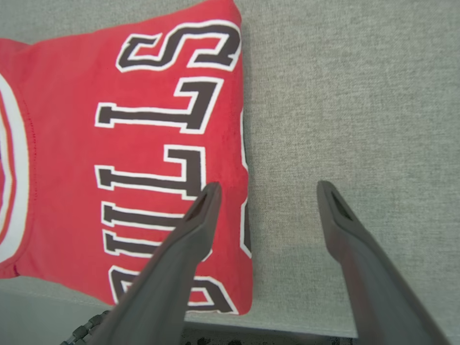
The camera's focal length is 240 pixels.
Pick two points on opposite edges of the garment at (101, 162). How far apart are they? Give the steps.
Physical span: about 15.4 cm
Endpoints: (95, 32), (108, 302)
Span in pixels = sqrt((108 - 95)^2 + (302 - 32)^2) = 270 px
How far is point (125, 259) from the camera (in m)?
0.126
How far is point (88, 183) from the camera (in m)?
0.131
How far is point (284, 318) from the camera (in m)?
0.146
